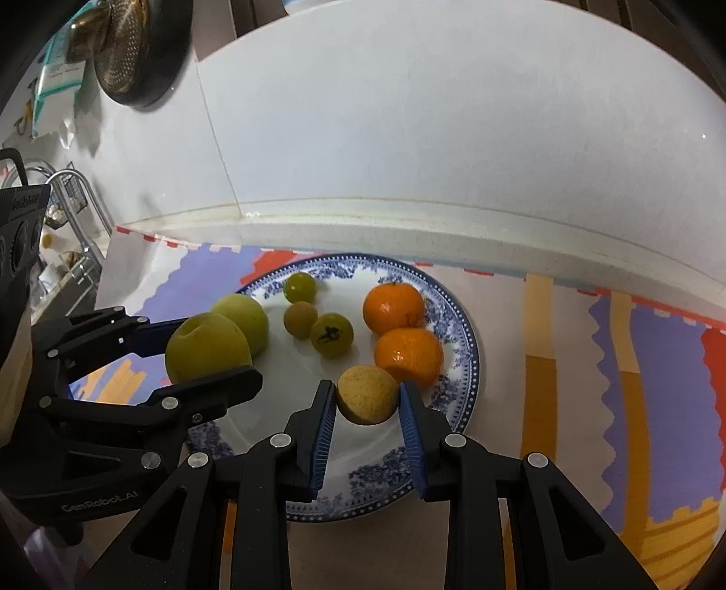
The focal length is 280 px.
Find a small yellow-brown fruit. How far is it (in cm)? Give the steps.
Pixel: (366, 394)
Opposite edges: (367, 364), (367, 425)
Apparent span = 425 - 364 = 61 px
True span ≈ 2.6 cm
Depth = focal length * true span / apparent span = 280 * 2.6 / 61 = 11.9 cm
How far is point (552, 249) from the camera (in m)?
0.186
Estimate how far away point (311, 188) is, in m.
0.245
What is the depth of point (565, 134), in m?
0.130
